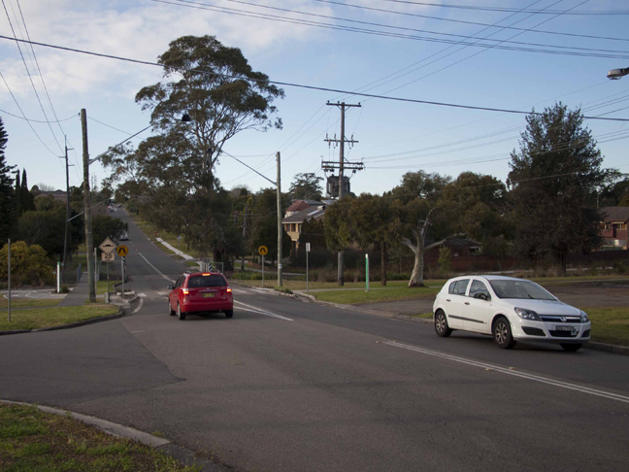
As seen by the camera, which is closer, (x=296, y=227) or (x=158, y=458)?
(x=158, y=458)

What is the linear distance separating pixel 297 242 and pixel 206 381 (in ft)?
194

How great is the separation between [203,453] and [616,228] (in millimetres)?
78765

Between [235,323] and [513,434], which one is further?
[235,323]

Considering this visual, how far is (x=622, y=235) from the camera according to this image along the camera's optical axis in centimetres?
7503

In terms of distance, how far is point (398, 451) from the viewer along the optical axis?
5828 mm

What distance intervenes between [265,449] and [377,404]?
213 centimetres

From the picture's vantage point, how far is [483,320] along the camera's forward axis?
13.4m

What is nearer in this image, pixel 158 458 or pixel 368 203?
pixel 158 458

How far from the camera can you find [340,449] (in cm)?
585

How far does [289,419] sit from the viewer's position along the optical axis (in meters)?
6.89

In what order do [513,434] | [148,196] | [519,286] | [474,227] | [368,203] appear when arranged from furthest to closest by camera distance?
[474,227] > [148,196] > [368,203] > [519,286] > [513,434]

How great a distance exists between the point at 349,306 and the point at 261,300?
534 cm

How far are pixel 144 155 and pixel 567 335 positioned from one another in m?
42.6

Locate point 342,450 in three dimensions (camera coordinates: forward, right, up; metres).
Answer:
(5.83, 0.26, -2.02)

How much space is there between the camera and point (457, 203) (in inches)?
2742

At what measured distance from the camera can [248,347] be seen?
495 inches

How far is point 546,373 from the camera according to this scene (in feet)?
32.4

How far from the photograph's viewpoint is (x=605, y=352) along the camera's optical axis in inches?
504

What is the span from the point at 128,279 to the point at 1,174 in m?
18.9

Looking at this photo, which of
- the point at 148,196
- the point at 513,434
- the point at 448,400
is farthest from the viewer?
the point at 148,196

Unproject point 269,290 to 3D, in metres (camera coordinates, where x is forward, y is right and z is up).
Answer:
(38.72, -2.90, -3.49)

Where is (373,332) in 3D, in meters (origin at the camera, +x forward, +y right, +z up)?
(15.66, 1.48, -2.45)
